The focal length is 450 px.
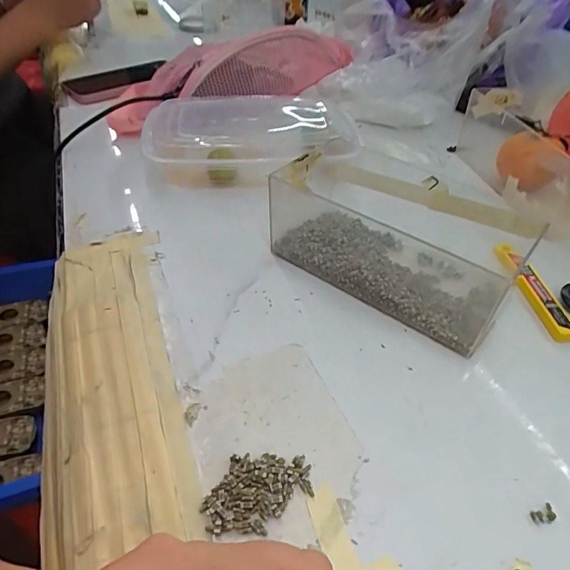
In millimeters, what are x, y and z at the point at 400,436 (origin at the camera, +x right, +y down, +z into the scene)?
(66, 86, 257)

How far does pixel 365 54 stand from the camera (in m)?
0.577

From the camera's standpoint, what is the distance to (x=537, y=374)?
29.2cm

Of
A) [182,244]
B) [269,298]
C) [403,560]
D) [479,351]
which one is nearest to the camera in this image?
[403,560]

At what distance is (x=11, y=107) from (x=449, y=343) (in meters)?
0.700

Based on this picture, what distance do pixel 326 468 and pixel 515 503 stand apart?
97 mm

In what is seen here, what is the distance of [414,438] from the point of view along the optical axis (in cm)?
25.6

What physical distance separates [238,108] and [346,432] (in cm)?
37.3

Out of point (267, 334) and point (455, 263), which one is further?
point (455, 263)

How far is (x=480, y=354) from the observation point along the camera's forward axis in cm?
30.0

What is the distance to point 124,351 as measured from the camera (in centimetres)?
28.3

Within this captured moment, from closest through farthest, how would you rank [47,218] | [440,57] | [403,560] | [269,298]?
1. [403,560]
2. [269,298]
3. [440,57]
4. [47,218]

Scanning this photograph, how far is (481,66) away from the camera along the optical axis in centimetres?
57.6

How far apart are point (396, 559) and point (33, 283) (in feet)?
2.140

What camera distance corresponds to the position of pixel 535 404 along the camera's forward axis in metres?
0.275

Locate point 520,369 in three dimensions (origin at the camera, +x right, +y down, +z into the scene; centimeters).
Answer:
(15.4, 5.5, 29.5)

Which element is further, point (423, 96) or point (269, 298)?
point (423, 96)

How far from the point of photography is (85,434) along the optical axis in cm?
24.3

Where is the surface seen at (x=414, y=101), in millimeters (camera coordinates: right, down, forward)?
(155, -220, 539)

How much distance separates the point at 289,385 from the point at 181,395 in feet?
0.214

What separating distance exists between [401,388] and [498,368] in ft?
0.227

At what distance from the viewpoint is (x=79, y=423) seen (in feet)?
0.814
